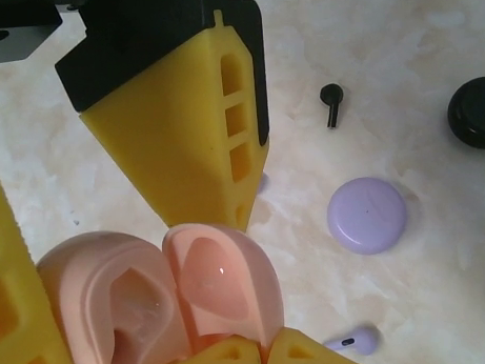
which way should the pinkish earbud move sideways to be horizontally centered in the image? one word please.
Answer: Left.
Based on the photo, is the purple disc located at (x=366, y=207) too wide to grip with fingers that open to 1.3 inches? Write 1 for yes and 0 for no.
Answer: 1
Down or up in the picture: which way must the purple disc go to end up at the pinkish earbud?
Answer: Down.
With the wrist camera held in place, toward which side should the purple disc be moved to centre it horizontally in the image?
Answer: Left.
